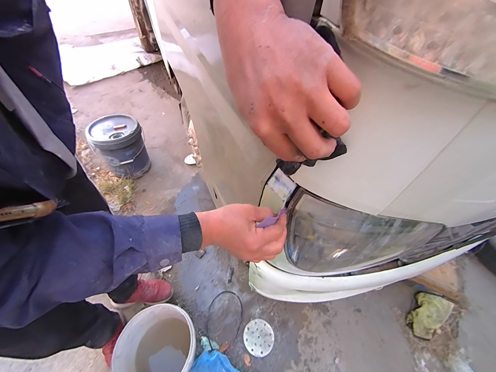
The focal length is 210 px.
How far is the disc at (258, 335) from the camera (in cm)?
97.3
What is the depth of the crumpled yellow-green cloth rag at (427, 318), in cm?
103.8
